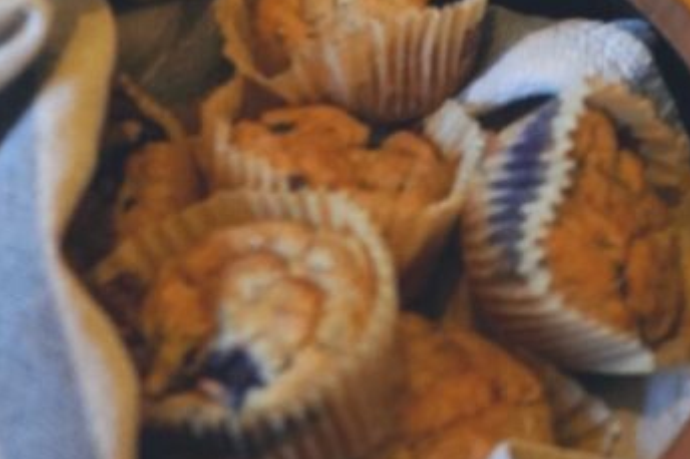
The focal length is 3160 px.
Question: How wide does the hand have to open to take the muffin top crust at pixel column 253, row 317?
(A) 2.4 inches
(B) 3.7 inches
Answer: (A) 2.4 inches

Question: For the log: distance between the muffin at pixel column 259, row 343 and the muffin top crust at pixel column 253, row 317?
Answer: 0.3 inches

